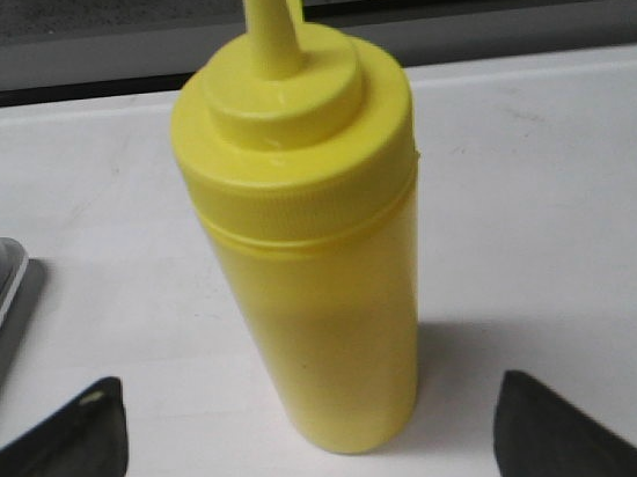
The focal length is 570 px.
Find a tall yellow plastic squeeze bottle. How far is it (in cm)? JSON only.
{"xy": [293, 126], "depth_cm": 12.7}
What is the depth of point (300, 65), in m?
0.13
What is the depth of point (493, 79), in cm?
38.8
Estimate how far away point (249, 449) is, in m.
0.26
